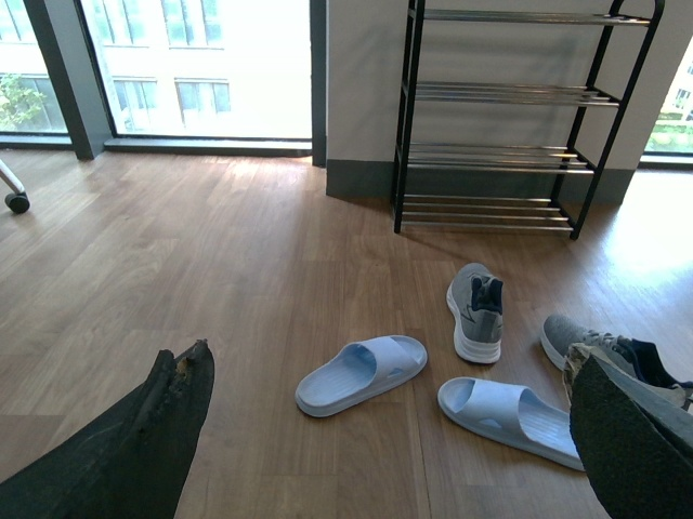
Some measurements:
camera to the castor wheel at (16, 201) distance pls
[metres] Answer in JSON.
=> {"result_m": 1.274}
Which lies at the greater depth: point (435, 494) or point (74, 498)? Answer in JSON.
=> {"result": "point (435, 494)"}
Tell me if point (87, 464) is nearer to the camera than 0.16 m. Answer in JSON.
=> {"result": true}
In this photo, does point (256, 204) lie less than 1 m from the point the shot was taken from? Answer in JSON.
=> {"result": false}
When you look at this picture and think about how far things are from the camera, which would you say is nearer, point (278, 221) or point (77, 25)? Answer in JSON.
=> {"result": "point (278, 221)"}
